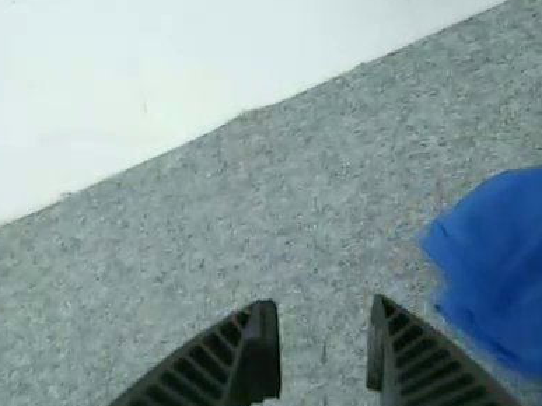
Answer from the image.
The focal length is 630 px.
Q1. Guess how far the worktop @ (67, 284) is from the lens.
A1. About 53.3 cm.

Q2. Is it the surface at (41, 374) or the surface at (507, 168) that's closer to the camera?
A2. The surface at (507, 168).

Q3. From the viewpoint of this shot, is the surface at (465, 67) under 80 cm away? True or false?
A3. True.

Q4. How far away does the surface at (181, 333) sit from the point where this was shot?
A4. About 46.3 cm.

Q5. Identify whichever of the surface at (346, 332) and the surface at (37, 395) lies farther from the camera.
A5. The surface at (37, 395).

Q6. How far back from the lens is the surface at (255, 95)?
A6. About 53.3 cm.

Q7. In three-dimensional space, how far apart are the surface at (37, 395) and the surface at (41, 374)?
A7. About 1.6 cm.

